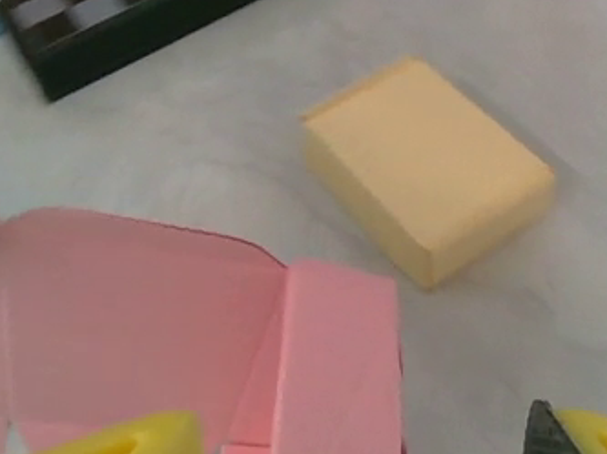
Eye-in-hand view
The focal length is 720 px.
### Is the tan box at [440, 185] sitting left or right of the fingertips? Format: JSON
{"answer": "right"}

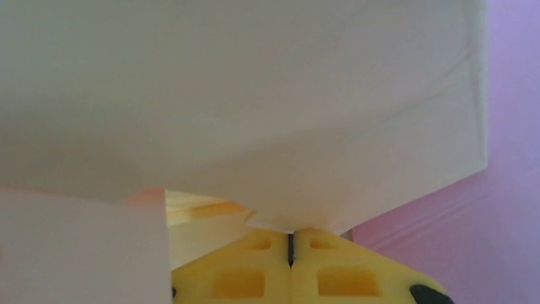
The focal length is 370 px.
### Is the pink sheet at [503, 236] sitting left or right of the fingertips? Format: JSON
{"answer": "right"}

